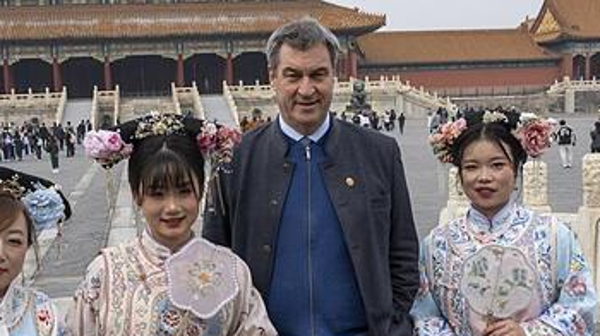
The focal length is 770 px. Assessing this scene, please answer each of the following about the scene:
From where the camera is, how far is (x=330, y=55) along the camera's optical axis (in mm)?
2282

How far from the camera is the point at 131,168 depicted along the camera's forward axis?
2.12 m

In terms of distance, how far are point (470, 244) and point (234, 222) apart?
0.76m

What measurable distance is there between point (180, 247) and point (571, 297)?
1226mm

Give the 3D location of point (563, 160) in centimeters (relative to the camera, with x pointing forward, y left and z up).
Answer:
(1886, -623, 16)

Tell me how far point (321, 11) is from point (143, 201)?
38984 millimetres

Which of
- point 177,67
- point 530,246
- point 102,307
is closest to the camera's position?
point 102,307

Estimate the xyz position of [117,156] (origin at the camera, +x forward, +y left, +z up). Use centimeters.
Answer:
(214, 51, 3)

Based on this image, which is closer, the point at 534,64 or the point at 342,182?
the point at 342,182

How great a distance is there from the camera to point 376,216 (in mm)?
2299

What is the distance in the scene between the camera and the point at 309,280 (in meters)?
2.26

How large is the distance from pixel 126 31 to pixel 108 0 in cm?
335

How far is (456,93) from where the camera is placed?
4098cm

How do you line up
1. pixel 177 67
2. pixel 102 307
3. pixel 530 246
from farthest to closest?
pixel 177 67 → pixel 530 246 → pixel 102 307

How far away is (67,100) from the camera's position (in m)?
37.0

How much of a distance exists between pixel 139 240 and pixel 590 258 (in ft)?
16.7

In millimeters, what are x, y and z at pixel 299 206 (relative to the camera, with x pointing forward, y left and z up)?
(2297, 4, -116)

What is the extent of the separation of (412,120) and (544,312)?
33.9 m

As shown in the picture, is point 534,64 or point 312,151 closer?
point 312,151

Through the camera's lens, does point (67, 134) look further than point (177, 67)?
No

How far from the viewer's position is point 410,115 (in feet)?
120

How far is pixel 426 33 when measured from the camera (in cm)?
4286

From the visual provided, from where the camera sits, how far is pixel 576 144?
24067 millimetres
